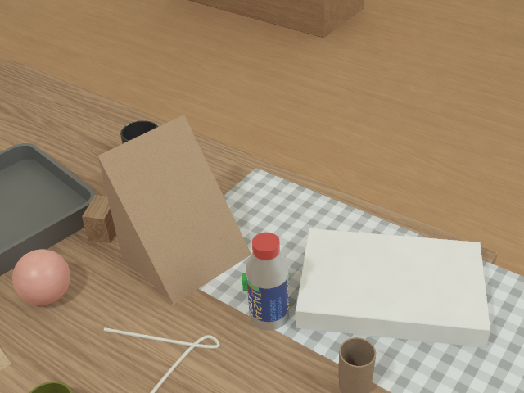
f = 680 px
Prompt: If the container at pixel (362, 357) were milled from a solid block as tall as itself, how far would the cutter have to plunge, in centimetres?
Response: 5 centimetres

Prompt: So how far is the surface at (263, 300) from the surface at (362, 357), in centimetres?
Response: 12 centimetres

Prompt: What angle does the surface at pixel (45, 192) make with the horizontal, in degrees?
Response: 0 degrees

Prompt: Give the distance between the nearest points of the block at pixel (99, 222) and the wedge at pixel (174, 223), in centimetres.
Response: 3 centimetres

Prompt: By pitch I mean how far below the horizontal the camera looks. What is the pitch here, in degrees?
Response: 39 degrees

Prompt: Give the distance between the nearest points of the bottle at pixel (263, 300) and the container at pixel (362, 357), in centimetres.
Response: 9 centimetres

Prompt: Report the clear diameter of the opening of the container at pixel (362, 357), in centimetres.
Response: 3 centimetres

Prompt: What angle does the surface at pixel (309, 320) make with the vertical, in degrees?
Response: 0 degrees

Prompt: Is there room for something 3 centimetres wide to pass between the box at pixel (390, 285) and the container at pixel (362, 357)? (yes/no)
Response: Yes

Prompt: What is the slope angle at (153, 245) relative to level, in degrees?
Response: 54 degrees

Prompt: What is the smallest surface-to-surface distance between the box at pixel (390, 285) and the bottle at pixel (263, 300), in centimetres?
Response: 1 centimetre

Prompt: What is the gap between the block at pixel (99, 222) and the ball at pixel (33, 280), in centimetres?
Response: 7 centimetres

